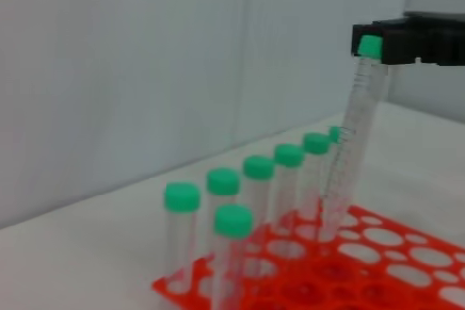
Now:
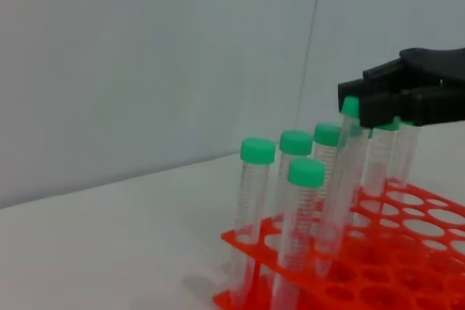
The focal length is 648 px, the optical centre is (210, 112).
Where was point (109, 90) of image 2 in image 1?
[30, 121]
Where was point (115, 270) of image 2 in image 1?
out of view
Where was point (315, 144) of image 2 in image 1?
[244, 180]
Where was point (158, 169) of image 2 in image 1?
[90, 197]
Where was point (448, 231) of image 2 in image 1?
[384, 255]
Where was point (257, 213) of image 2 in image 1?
[187, 258]
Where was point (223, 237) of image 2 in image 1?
[153, 286]
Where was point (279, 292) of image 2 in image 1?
out of view
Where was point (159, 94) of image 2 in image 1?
[86, 120]
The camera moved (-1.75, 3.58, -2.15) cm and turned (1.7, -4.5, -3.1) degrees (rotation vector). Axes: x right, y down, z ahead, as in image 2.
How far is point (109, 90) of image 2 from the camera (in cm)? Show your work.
In image 1: (30, 121)
Lens distortion: small
Corrected for the turn = (30, 121) rotated by (-1.7, 4.5, 3.1) degrees = (83, 132)
Shift in y = 132 - 90 = 42 px
Pixels from centre = 132 - 112 = 20 px
Depth = (focal length * move down - pixels from centre * move ahead) / shift = (648 * 3.58 - 20 * (-2.15)) / 42 = (2319.84 - (-43)) / 42 = 2362.84 / 42 = 56.3 cm
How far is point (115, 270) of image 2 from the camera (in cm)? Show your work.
In image 1: out of view, so can't triangulate
Depth: about 45.5 cm
